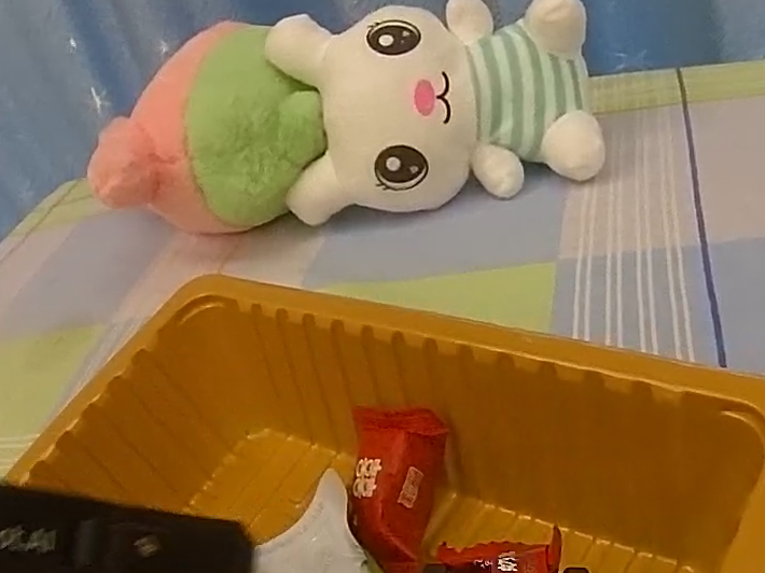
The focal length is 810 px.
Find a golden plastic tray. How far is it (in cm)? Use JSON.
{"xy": [615, 393], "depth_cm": 23.4}
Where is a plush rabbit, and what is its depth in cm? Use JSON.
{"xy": [400, 124], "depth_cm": 42.3}
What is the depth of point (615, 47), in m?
0.640
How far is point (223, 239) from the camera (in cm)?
51.6
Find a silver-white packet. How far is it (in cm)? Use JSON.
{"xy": [319, 555], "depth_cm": 25.6}
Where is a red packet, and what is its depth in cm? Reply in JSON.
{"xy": [400, 490], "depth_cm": 27.4}
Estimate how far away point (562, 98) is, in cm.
44.3
